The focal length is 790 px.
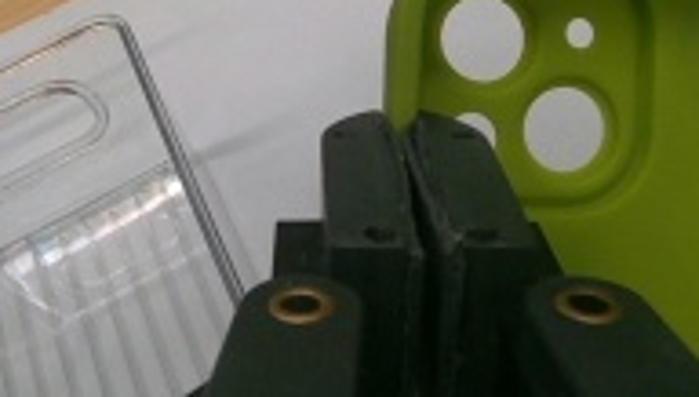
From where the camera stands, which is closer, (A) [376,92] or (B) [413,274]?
(B) [413,274]

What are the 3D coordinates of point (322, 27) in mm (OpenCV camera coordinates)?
(-11, -69, 314)

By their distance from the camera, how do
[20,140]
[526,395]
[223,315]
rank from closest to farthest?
[526,395], [223,315], [20,140]

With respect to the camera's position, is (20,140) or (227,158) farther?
(20,140)

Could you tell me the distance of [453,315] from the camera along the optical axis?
0.258ft

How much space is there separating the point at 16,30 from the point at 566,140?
0.247 metres

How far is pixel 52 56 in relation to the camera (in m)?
0.338

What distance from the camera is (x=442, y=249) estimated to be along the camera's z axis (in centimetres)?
8.0

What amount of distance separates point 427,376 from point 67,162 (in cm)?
25.4

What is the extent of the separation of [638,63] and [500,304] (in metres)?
0.041

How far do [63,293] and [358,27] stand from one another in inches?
5.84

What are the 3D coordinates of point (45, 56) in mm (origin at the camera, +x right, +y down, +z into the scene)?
(-134, -63, 338)

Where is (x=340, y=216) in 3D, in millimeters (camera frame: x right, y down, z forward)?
(-1, 2, 84)

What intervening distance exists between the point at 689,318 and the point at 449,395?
0.040m

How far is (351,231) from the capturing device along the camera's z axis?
0.082m

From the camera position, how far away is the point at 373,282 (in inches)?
3.14

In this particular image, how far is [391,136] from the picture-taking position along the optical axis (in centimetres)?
10.2

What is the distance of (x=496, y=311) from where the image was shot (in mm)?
78

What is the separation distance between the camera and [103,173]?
11.77 inches

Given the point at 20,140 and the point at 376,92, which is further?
the point at 20,140

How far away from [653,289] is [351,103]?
0.199 m

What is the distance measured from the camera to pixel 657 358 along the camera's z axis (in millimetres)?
66

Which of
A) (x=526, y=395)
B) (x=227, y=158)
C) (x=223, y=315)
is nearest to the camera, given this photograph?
(x=526, y=395)
